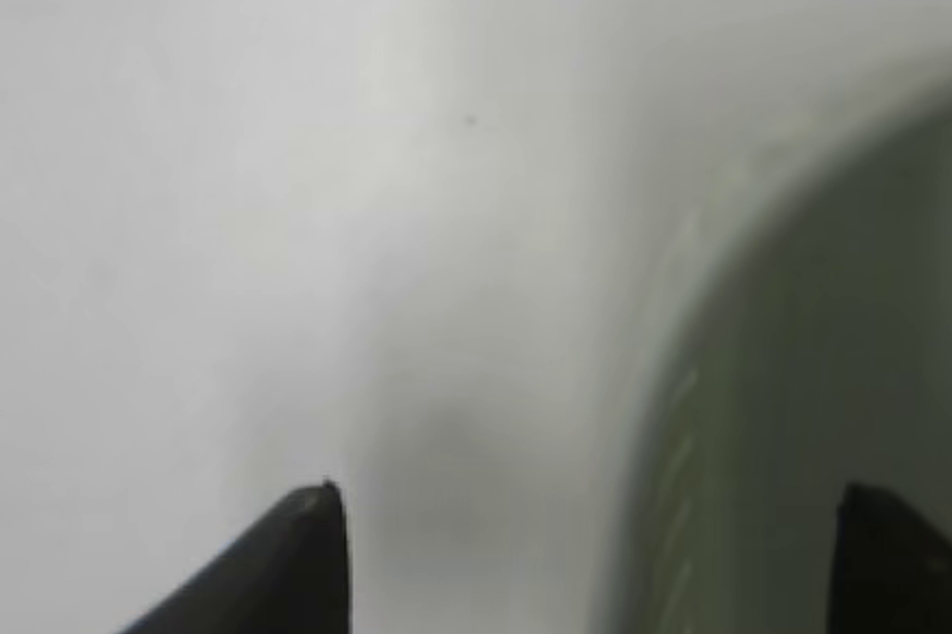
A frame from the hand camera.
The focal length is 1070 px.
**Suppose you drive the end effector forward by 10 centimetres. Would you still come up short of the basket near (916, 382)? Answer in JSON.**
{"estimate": false}

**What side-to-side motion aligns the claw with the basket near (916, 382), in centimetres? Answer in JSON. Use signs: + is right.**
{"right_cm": 5.0}

